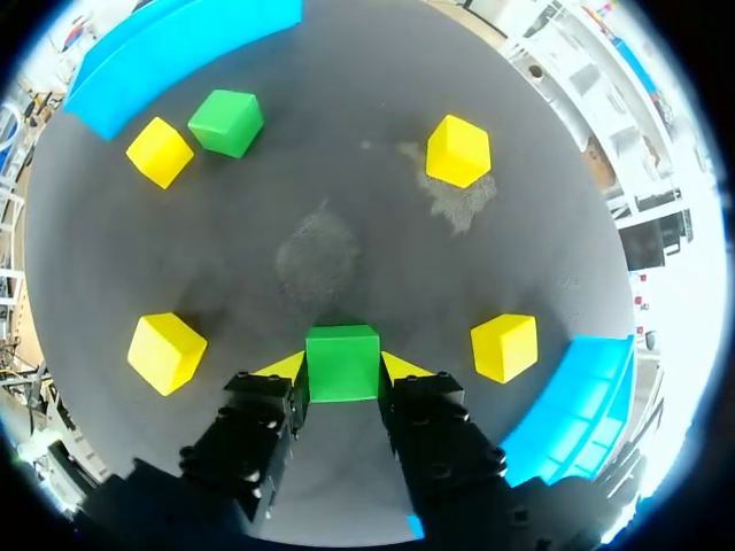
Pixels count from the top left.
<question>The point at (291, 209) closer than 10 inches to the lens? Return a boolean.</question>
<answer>true</answer>
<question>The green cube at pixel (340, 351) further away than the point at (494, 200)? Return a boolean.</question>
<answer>false</answer>
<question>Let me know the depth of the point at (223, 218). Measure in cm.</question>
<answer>around 11.8 centimetres</answer>
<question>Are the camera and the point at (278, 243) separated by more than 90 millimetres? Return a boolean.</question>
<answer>true</answer>
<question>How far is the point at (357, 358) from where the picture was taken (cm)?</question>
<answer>around 9.5 centimetres</answer>
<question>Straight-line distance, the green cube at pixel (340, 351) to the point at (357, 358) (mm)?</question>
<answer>around 8 millimetres</answer>
